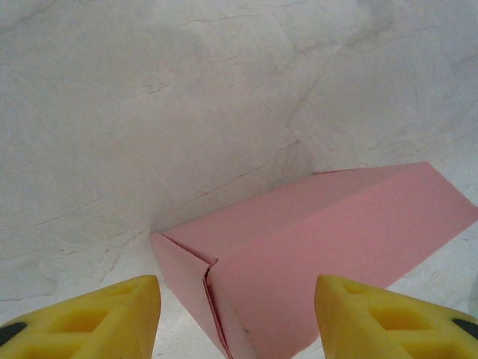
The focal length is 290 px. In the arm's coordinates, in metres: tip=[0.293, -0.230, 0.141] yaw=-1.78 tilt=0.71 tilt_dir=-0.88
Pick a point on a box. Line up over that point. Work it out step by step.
Box: at (336, 239)
Where the gripper would land: (211, 277)
Gap right in the image ~ 0.053 m
Gap up in the image ~ 0.012 m
Image right, in the arm's axes = (cos(yaw), sin(yaw)) = (cos(-1.78), sin(-1.78)) = (-0.208, -0.978)
Image up, in the arm's axes = (-sin(yaw), cos(yaw)) = (0.978, -0.208)
Move = gap right * image right + gap up * image up = 0.053 * (-0.208, -0.978) + 0.012 * (0.978, -0.208) = (0.001, -0.054) m
Goal = tip + move = (0.293, -0.230) + (0.001, -0.054) = (0.294, -0.284) m
Length of the move = sqrt(0.001**2 + (-0.054)**2) = 0.054 m
Lined up to begin with (within 0.02 m)? 0.054 >= 0.02, so no
